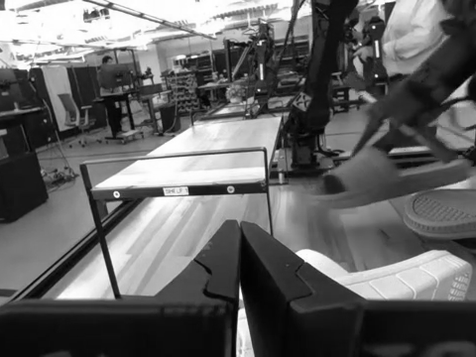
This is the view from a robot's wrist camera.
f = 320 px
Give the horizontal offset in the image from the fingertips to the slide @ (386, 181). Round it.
right 21 centimeters
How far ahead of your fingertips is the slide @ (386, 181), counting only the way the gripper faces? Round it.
roughly 30 centimeters
